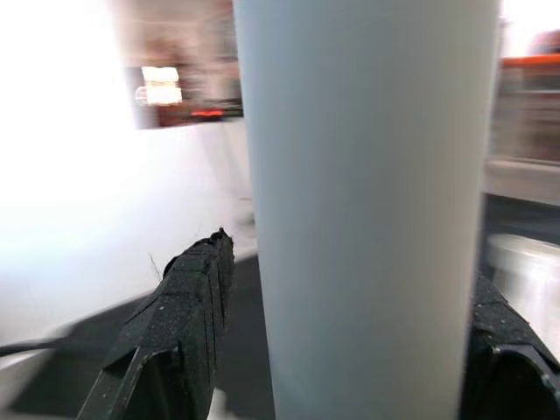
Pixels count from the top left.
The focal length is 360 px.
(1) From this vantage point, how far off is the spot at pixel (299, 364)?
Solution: Roughly 2.4 in.
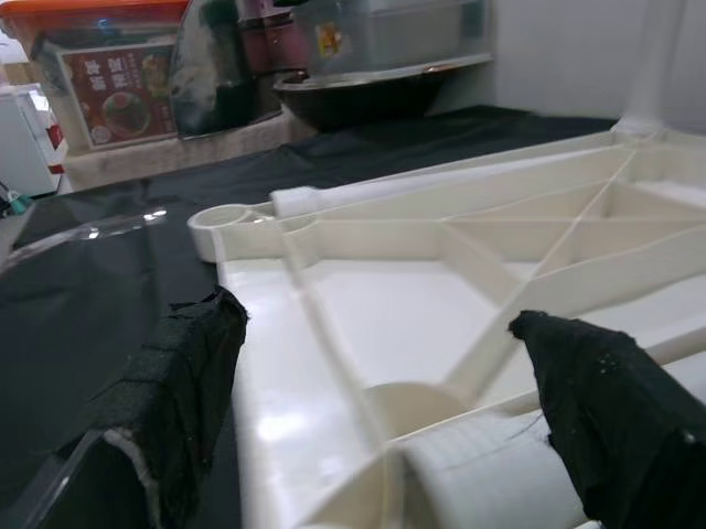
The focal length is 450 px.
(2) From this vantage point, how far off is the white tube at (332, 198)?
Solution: Roughly 15.9 in.
